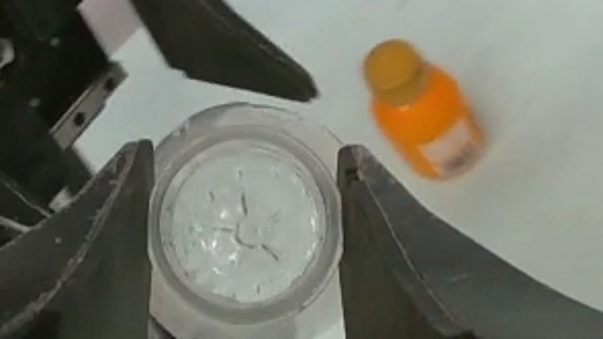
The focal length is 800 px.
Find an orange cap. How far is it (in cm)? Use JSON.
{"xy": [393, 64], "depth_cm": 52.1}
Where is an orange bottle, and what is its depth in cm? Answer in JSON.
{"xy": [424, 115], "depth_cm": 53.0}
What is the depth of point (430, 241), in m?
0.095
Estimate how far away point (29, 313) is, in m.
0.072
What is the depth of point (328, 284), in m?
0.154
